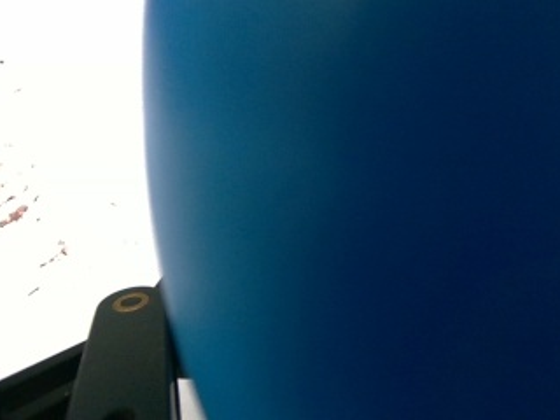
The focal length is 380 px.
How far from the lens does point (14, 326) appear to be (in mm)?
169

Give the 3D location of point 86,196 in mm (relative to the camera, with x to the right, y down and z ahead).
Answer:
(-99, -7, 204)

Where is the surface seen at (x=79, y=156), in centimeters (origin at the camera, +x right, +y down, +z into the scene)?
(-11.0, -3.0, 21.8)

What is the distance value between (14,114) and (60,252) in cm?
10.3

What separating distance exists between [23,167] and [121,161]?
51 mm

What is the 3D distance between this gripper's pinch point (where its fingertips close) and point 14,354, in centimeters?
14.5

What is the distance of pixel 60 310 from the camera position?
17.2 cm

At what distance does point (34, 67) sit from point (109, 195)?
121 millimetres

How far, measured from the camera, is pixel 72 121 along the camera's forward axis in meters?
0.232

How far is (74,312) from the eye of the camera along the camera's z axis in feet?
0.565

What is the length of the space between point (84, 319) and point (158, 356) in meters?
0.115

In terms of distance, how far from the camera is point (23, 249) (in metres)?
0.188

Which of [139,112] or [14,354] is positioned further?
[139,112]

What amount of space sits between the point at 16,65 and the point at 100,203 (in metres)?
0.131

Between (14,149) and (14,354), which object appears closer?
(14,354)

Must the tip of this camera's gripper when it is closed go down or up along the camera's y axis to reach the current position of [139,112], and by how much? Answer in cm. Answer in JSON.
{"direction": "up", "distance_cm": 6.5}

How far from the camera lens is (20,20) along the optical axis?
284 millimetres

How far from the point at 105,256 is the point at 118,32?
0.179m

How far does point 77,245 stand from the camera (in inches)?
7.45

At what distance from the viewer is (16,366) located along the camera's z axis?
16.0 centimetres

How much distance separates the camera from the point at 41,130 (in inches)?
8.97

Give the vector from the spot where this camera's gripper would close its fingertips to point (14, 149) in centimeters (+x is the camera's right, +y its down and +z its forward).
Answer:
(-16.3, -4.0, 10.9)

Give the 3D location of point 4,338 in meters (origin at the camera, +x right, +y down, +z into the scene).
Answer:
(-0.114, 0.053, 0.166)
